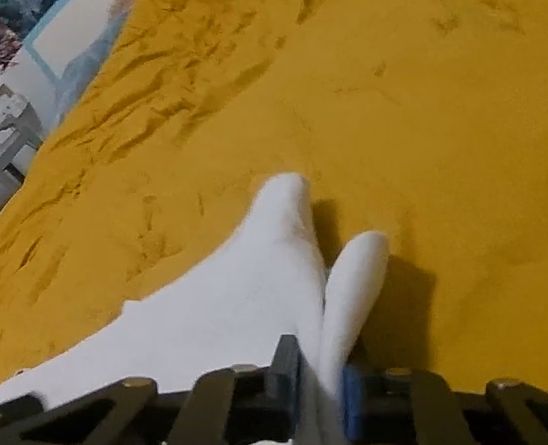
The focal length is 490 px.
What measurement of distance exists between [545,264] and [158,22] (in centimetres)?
118.6

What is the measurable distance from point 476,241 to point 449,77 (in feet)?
0.409

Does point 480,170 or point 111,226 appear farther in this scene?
point 111,226

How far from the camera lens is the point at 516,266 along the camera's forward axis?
14.3cm

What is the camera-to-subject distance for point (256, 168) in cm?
34.0

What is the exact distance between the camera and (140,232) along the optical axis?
443 millimetres

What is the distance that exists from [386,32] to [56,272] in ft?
1.618

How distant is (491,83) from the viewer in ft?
0.715

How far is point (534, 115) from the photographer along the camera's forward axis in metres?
0.182

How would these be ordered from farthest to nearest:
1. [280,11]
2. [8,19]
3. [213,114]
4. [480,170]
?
[8,19]
[280,11]
[213,114]
[480,170]

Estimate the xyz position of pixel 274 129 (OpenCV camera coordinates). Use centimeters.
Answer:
(0.0, -7.0, 36.9)

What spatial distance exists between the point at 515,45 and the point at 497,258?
14.1cm

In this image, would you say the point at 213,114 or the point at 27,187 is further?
the point at 27,187

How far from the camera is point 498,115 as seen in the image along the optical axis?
19.9 cm

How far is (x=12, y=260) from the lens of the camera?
0.897 metres

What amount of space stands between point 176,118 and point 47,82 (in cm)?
144.4

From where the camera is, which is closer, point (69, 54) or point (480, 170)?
point (480, 170)

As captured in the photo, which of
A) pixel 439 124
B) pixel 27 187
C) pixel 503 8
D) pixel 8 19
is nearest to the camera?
pixel 439 124

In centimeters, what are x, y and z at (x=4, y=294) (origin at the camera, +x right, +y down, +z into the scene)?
(-48.7, 12.5, 78.9)

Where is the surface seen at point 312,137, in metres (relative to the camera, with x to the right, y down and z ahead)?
(0.024, -0.054, 0.312)

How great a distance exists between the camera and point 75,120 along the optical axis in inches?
44.28

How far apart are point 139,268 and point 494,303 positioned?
0.990 feet

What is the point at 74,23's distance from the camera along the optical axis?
1.651m
